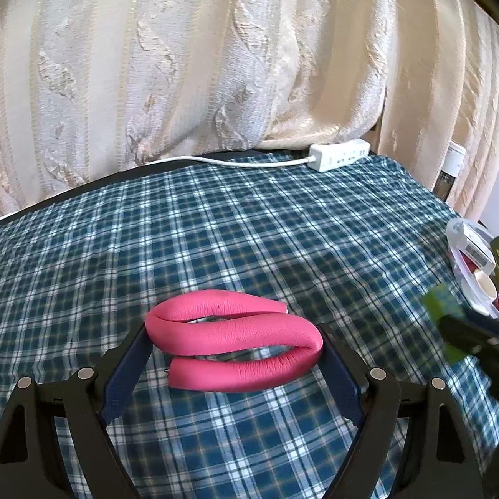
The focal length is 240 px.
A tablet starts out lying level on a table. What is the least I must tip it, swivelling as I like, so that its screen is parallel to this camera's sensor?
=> about 47 degrees
